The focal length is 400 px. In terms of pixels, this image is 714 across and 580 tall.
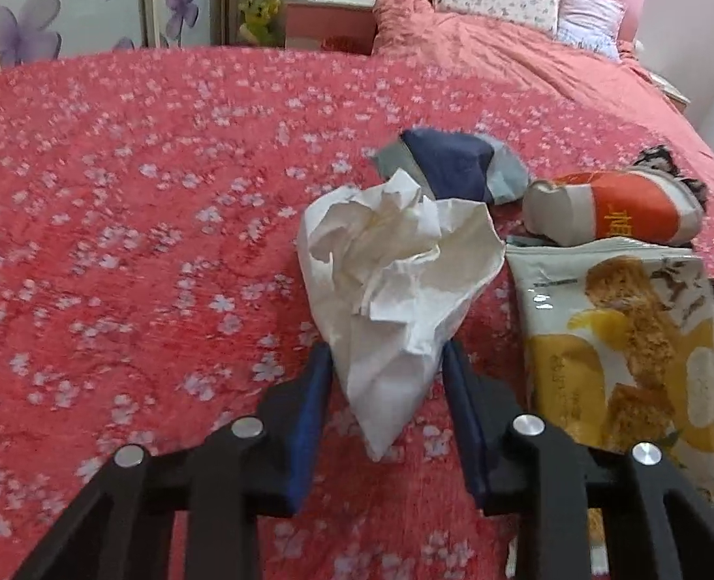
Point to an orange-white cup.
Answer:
[614,215]

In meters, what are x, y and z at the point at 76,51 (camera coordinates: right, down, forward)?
(-0.830, -0.648, 0.785)

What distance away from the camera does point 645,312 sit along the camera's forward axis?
12.2cm

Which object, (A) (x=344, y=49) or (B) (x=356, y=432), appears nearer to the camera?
(B) (x=356, y=432)

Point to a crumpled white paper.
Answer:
[398, 274]

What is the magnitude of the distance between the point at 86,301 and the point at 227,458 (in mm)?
135

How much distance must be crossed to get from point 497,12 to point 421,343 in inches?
78.09

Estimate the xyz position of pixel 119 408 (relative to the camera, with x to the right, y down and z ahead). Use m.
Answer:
(-0.091, 0.047, 0.130)

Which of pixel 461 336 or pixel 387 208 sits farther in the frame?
pixel 461 336

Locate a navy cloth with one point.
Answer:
[457, 162]

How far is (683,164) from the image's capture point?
0.332 m

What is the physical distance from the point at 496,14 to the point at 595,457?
6.583 feet

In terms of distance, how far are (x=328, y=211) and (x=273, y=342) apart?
58mm

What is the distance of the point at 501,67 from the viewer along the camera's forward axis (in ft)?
3.589

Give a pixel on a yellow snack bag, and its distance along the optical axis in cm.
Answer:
[626, 344], 12.2 cm

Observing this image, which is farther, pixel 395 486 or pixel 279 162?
pixel 279 162

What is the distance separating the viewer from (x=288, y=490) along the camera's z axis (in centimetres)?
6.6

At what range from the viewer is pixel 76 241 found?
0.570ft

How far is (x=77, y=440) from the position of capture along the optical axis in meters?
0.118

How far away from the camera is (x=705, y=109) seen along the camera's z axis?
1.932 meters

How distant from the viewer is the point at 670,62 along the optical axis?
172.8 cm
